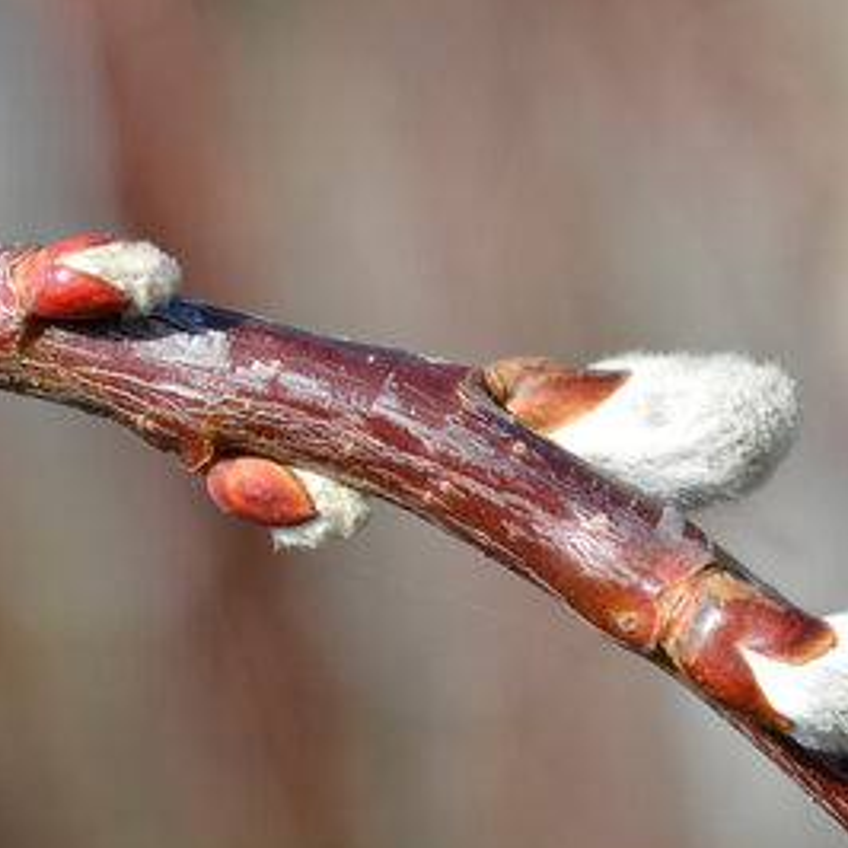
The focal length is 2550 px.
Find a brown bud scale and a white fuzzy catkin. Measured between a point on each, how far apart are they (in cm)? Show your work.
Brown bud scale: at (65, 285), depth ≈ 11.1 cm
White fuzzy catkin: at (687, 425), depth ≈ 10.9 cm
Gap in the image plane ≈ 2.8 cm
Depth gap = 11.1 - 10.9 = 0.2 cm
Total distance = sqrt(gap in the image plane^2 + depth gap^2) = sqrt(2.8^2 + 0.2^2) = 2.8 cm
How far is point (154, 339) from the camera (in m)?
0.11
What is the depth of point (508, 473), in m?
0.11
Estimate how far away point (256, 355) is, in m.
0.11
